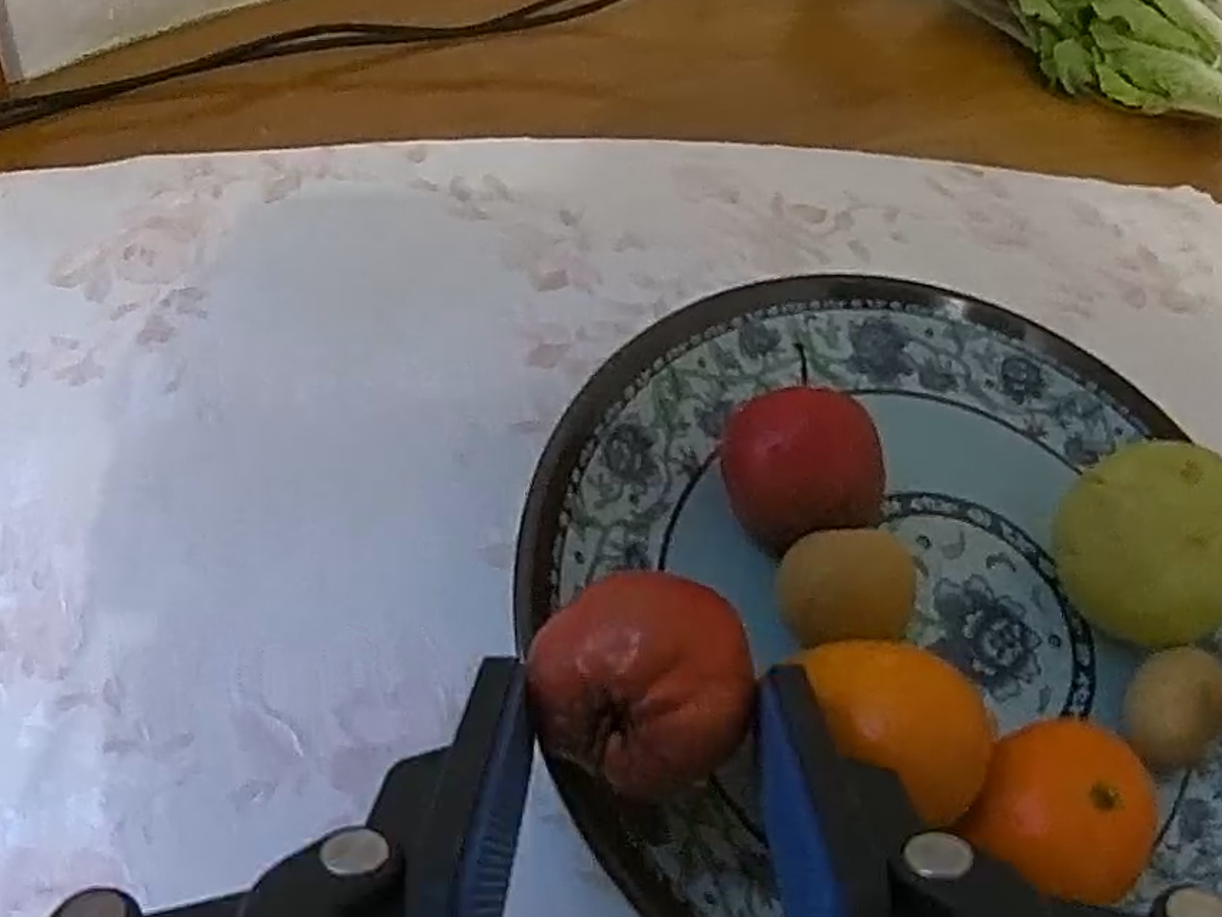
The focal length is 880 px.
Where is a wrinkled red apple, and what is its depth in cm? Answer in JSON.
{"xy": [644, 681], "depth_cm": 11.0}
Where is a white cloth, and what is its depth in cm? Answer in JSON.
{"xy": [172, 417], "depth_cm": 17.6}
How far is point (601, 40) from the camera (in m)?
0.328
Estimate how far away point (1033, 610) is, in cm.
17.3
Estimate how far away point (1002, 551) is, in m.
0.181
